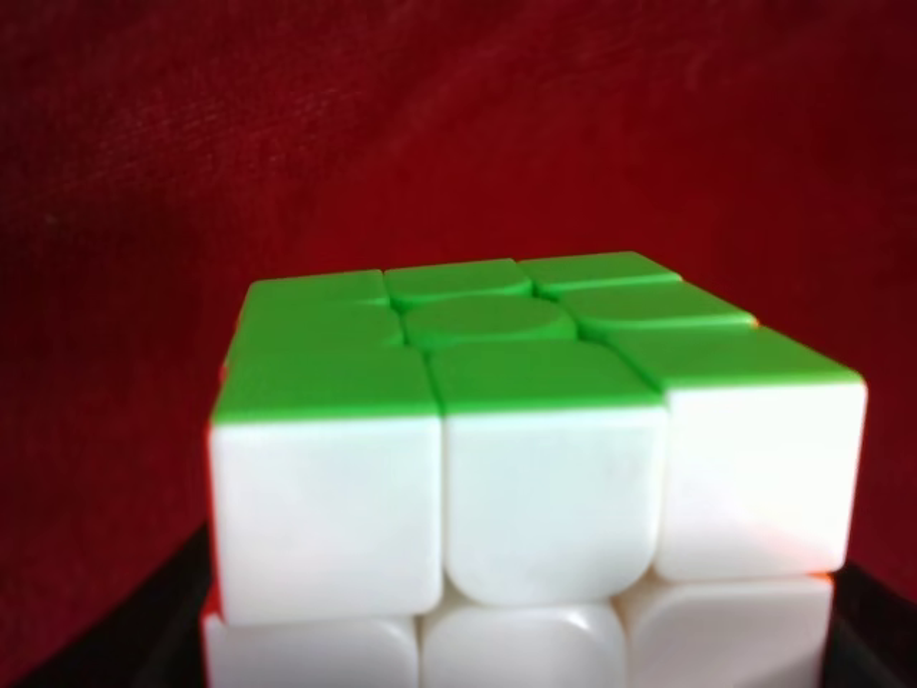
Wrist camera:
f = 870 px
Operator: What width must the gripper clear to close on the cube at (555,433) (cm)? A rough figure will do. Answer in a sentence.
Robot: In reality, the cube at (555,433) is 2 centimeters wide.
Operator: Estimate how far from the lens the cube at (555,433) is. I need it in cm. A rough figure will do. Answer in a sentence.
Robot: The cube at (555,433) appears at a camera distance of 7 centimeters.
